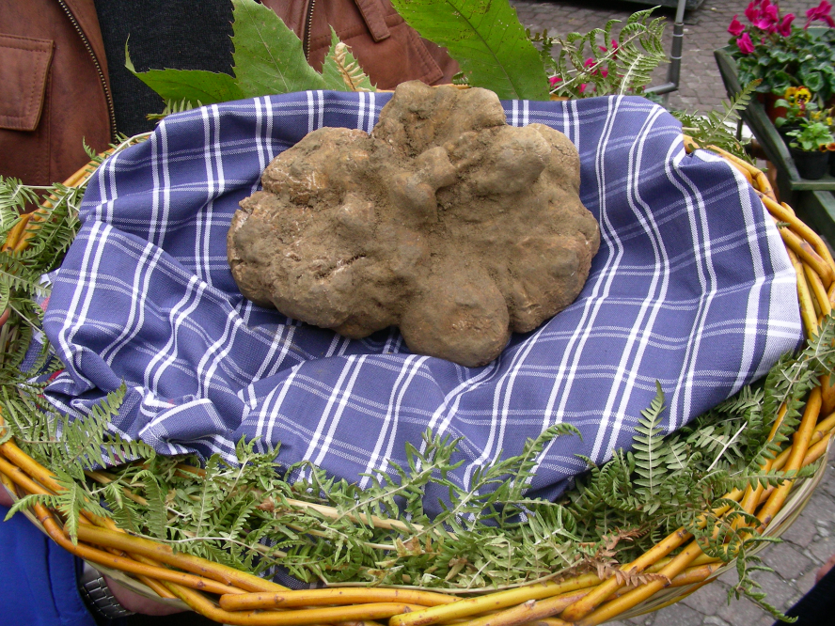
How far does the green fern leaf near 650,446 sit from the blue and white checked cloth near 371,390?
About 15.0 cm, straight-line.

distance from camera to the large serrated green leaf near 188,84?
I'd say 51.9 cm.

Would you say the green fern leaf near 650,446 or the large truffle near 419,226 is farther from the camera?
The large truffle, I'd say.

